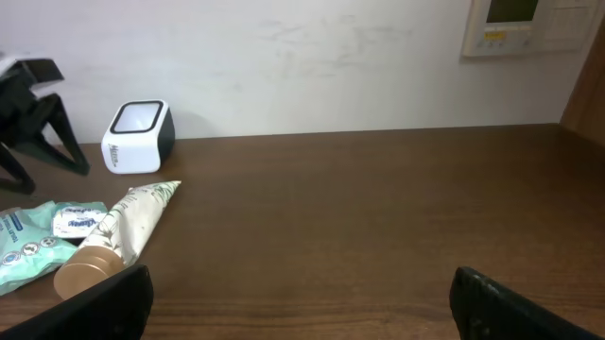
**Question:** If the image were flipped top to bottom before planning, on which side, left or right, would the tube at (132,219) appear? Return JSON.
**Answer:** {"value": "left"}

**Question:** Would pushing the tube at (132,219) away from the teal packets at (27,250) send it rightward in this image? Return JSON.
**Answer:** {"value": "yes"}

